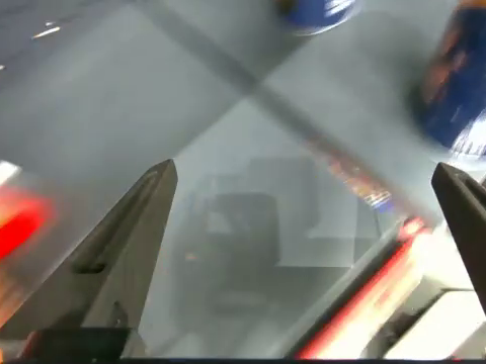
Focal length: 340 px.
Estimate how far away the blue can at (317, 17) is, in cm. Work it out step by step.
Actual size: about 5.1 cm
Opposite edges: (282, 17), (348, 17)
Size in the image = 348 - 282 = 66 px
Depth = focal length * actual size / size in the image = 340 * 5.1 / 66 = 26.3 cm
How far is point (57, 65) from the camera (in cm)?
26.3
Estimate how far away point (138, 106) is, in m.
0.24
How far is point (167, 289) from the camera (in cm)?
18.9
